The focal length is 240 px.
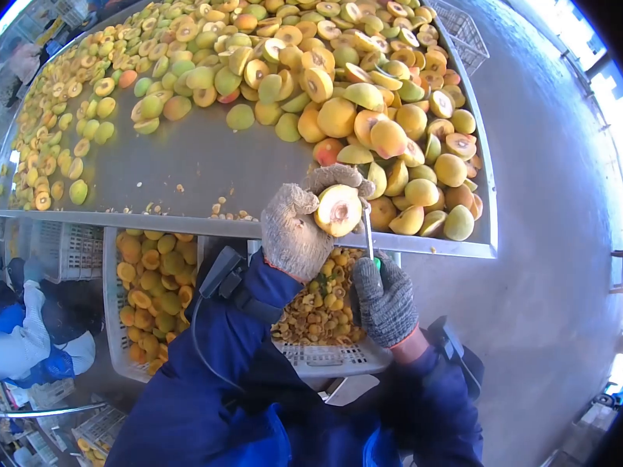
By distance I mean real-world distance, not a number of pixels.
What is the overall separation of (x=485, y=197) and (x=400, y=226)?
220mm

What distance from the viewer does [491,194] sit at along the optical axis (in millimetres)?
388

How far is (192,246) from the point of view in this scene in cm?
57.8

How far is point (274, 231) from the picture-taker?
247 millimetres

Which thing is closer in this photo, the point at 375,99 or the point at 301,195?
the point at 301,195

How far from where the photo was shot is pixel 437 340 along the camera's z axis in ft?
0.872

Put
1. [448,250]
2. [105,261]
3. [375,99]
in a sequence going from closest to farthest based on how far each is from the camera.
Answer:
[375,99] < [448,250] < [105,261]

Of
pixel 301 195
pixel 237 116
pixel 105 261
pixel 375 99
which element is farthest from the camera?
pixel 105 261

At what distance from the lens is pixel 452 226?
356 mm

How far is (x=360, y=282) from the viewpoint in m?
0.257

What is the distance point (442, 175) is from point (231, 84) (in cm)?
43.5

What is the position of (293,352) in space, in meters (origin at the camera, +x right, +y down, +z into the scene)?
(-0.048, 0.344, 0.631)

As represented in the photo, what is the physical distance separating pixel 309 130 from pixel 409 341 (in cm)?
36.6

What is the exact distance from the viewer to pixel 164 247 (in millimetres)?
581

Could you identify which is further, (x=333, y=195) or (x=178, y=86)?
(x=178, y=86)

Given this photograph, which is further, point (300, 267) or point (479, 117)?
point (479, 117)

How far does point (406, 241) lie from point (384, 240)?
0.040m

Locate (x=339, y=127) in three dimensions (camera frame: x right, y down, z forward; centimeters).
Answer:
(4.7, -17.0, 35.9)

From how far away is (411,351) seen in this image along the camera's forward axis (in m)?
0.251

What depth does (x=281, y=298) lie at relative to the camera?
0.280 m

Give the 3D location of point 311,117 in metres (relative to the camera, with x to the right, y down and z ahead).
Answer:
(0.003, -0.203, 0.386)

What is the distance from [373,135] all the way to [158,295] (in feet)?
2.168

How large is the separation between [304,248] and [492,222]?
394 mm
